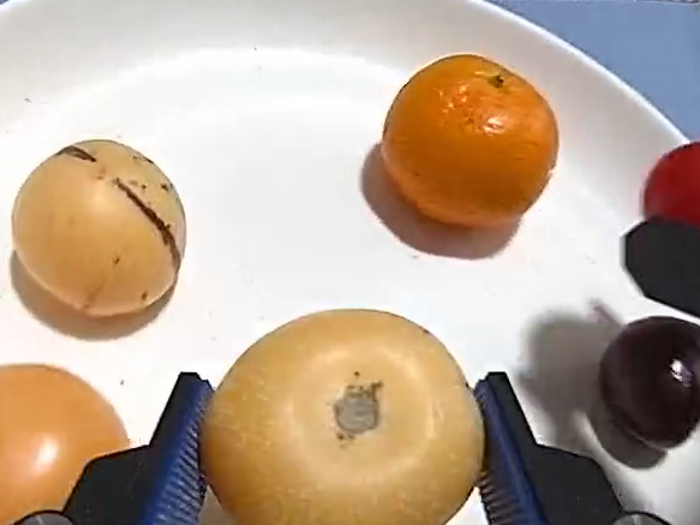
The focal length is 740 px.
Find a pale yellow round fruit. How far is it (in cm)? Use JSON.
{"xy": [346, 454], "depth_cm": 9.9}
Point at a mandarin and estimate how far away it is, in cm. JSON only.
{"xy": [468, 138], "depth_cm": 18.0}
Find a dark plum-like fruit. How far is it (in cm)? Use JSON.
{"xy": [662, 382], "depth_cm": 15.8}
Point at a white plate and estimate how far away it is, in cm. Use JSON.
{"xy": [232, 34], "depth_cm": 21.7}
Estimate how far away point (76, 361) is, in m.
0.160
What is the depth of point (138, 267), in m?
0.153
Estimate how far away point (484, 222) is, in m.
0.193
